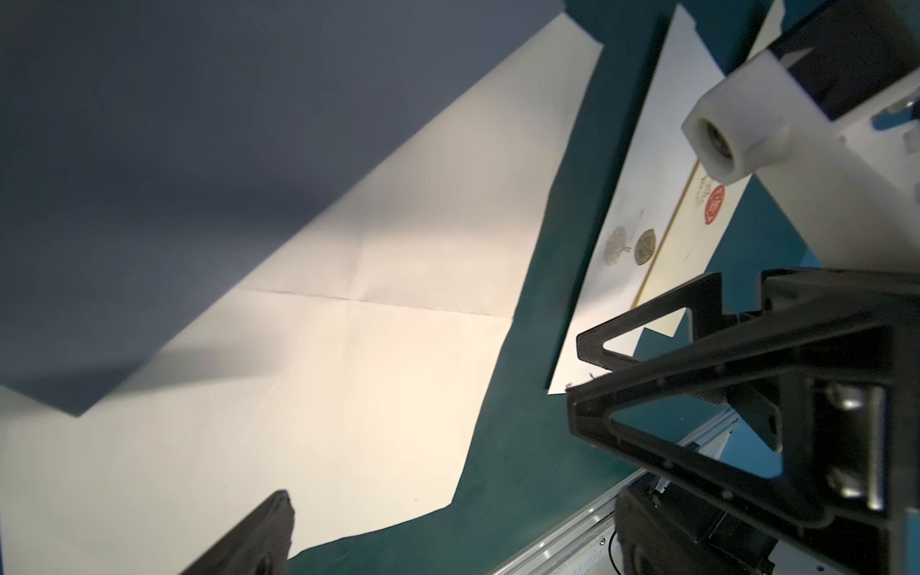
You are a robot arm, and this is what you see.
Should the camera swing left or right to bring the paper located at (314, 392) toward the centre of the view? left
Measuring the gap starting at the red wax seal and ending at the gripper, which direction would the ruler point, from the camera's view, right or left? left
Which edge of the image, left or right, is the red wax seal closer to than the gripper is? right
